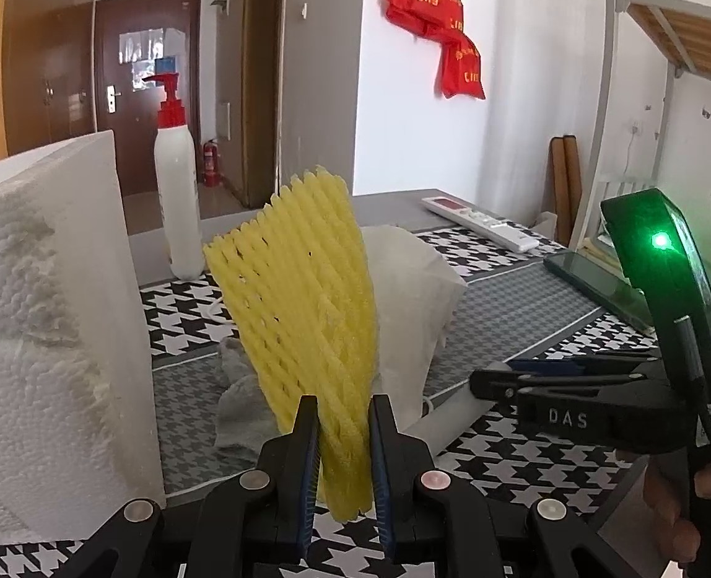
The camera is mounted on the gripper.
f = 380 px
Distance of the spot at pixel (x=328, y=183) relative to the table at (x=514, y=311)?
Roughly 26.7 centimeters.
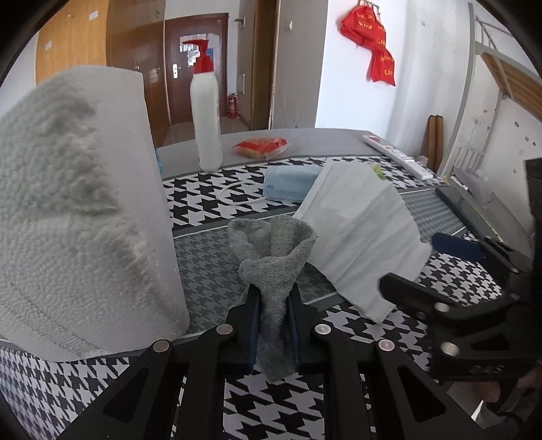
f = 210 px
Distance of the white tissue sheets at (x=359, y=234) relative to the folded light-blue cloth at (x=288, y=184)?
Roughly 9.8 centimeters.
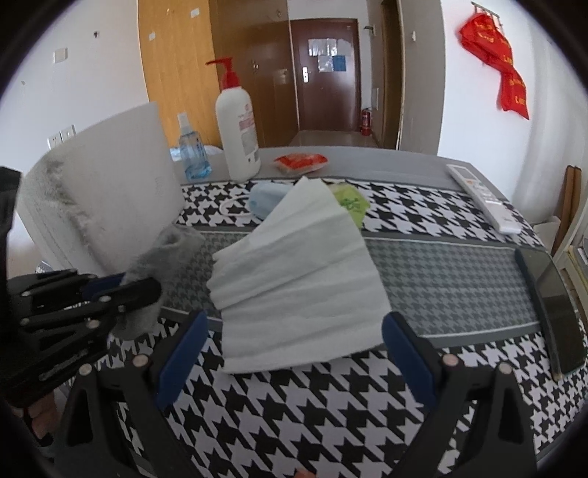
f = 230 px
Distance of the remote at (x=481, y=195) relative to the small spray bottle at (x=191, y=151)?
Roughly 46.7 centimeters.
